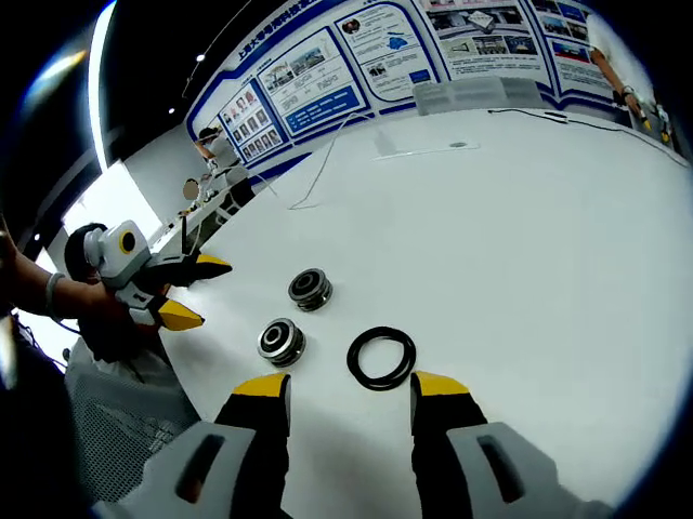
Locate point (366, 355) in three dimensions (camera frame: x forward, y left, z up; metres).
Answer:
(0.159, -0.012, -0.064)

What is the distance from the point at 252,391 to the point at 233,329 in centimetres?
19.3

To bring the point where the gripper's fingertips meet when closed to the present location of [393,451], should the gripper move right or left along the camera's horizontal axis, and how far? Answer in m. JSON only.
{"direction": "right", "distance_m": 0.021}

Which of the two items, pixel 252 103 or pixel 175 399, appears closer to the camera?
pixel 175 399

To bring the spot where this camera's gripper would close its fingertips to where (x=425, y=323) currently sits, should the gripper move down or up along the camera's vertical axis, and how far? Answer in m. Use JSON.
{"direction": "up", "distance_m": 0.020}

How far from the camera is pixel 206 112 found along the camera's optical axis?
2.542 m

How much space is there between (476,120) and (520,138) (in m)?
0.276

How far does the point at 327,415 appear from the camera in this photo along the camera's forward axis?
133 mm

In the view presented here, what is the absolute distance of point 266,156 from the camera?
9.353 ft

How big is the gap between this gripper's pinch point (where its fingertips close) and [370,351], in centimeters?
3.6

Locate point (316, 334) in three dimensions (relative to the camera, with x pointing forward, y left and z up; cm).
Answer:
(19.3, 3.0, -5.9)

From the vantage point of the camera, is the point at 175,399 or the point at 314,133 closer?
the point at 175,399

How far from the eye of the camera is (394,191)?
0.336 metres

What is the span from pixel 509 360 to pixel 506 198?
200mm

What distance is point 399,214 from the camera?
28.3 cm

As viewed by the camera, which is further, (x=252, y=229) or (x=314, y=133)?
(x=314, y=133)

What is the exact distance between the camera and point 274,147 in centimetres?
268.9

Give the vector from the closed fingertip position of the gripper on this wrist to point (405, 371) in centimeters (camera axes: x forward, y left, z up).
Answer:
(1.0, -3.2, -0.6)

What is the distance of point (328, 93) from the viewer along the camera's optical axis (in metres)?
1.852

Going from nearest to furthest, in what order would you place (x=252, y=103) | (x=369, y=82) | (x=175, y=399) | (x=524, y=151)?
1. (x=175, y=399)
2. (x=524, y=151)
3. (x=369, y=82)
4. (x=252, y=103)

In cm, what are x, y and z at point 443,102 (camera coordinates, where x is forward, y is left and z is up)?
(75.0, -40.6, 72.6)

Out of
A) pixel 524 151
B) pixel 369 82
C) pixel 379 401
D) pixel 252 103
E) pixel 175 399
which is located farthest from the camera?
pixel 252 103

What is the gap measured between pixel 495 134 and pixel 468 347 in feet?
1.719

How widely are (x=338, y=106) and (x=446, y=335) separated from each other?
2.501 metres

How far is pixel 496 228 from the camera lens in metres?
0.195

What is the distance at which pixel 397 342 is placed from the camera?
15.7 cm

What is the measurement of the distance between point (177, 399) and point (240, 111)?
344.9cm
